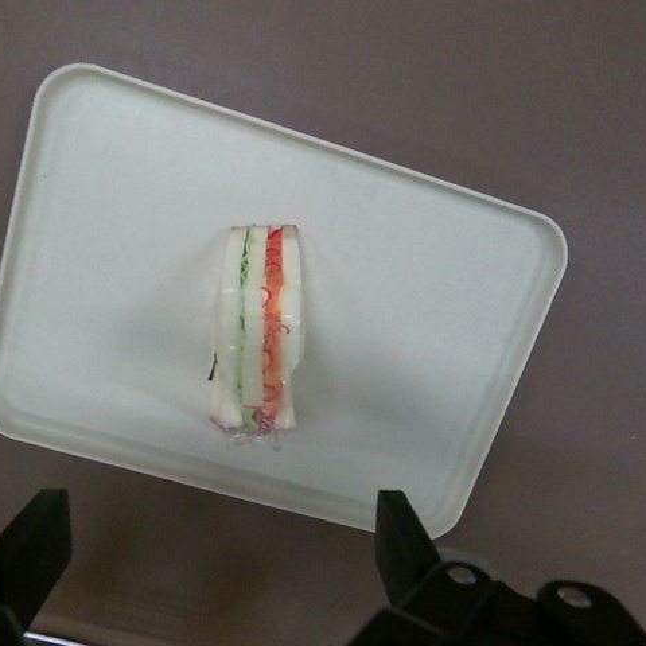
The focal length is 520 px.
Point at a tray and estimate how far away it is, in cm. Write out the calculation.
Position in the image: (101, 268)
Endpoints: (5, 236), (509, 400)
Apparent size = sqrt((509 - 5)^2 + (400 - 236)^2) = 530 px
True size: about 38.7 cm
Distance from the camera = focal length * true size / apparent size = 520 * 38.7 / 530 = 38.0 cm
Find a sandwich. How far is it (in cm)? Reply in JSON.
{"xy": [259, 330], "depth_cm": 30.8}
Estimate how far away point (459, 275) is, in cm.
37.6
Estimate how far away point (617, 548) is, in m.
0.43
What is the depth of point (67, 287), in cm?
36.9
